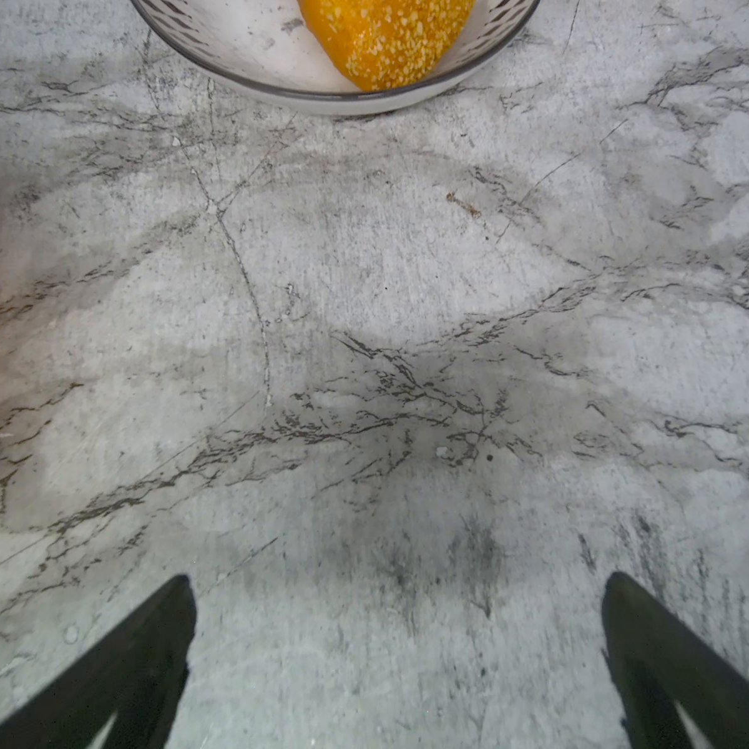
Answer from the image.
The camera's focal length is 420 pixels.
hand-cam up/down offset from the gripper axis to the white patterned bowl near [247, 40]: 13 centimetres up.
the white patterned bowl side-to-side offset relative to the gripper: 8 centimetres to the left.
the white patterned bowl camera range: 22 centimetres.
